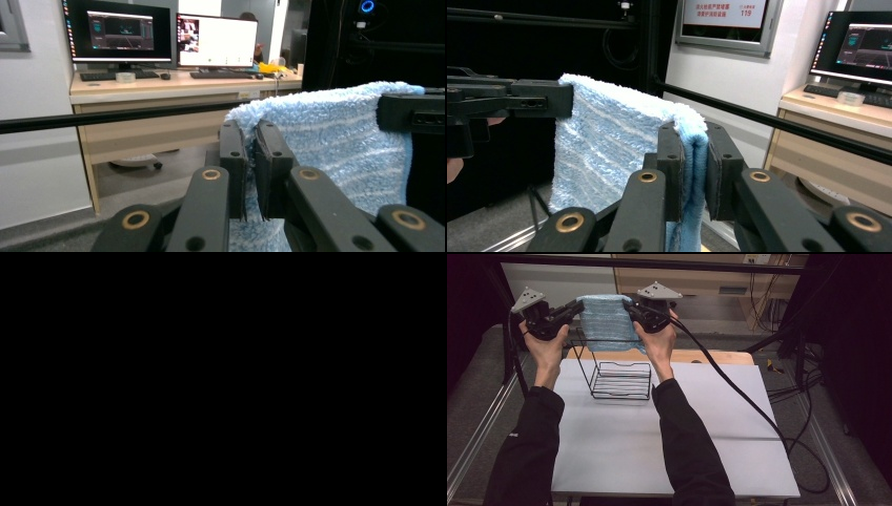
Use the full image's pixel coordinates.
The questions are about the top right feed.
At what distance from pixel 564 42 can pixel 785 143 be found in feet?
4.117

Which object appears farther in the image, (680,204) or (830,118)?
(830,118)

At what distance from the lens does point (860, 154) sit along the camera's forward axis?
0.739m

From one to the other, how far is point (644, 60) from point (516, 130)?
0.776 meters

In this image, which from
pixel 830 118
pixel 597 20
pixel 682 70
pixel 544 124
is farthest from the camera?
pixel 682 70

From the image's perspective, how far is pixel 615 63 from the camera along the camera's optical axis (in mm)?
1331

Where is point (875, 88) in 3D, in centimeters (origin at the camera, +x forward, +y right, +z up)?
(123.2, 112.9, 20.7)

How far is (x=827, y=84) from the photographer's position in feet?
4.464

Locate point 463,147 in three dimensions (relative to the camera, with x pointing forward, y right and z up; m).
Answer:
(0.150, -0.136, -0.014)

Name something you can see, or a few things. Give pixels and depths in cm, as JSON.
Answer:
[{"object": "towel", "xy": [604, 142], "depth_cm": 16.5}]

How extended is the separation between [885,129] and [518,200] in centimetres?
187.9

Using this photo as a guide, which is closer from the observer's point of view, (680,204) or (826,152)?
(680,204)

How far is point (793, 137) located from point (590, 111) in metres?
1.244

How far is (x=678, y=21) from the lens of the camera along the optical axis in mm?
1412

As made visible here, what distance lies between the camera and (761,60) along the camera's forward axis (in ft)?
3.809

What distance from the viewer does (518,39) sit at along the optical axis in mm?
973

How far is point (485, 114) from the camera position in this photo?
14.6 centimetres

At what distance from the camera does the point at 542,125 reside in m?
1.260
